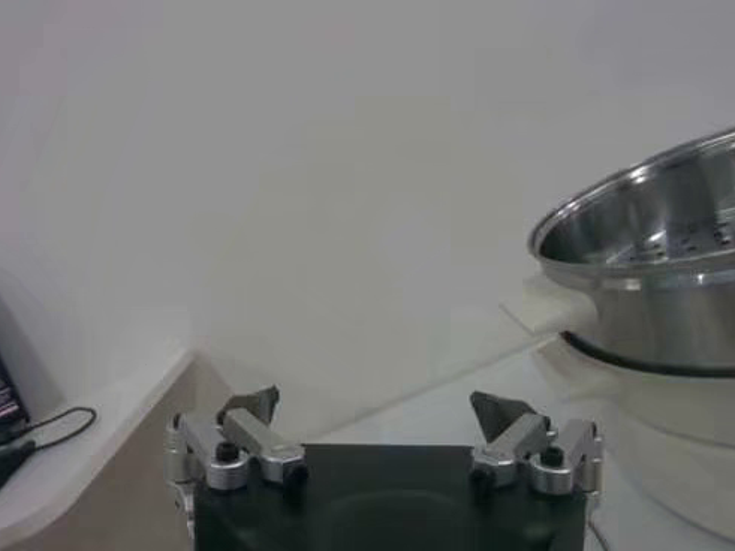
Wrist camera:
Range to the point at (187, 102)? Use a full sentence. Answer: The point at (187, 102) lies at roughly 63.8 cm from the camera.
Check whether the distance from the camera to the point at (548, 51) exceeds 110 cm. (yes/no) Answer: No.
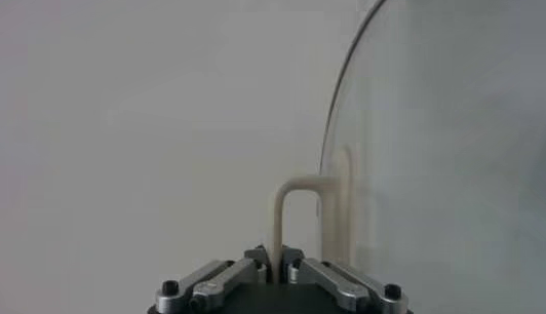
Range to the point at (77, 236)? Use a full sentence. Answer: The point at (77, 236) lies at roughly 52.8 cm from the camera.
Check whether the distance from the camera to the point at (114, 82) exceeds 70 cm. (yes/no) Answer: No.
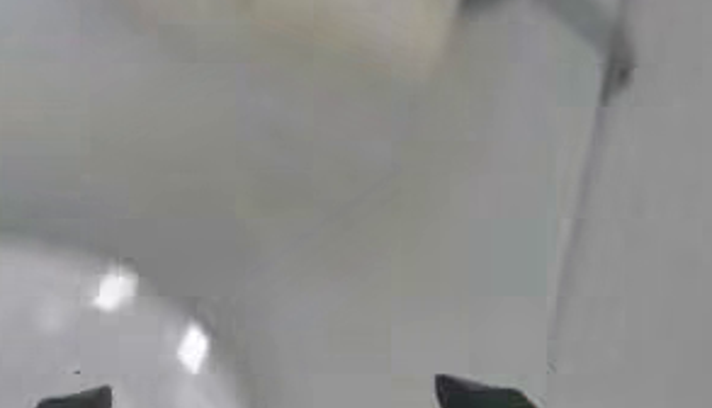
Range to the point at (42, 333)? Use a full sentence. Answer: The point at (42, 333) lies at roughly 40.8 cm from the camera.
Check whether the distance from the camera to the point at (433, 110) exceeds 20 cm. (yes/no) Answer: Yes.
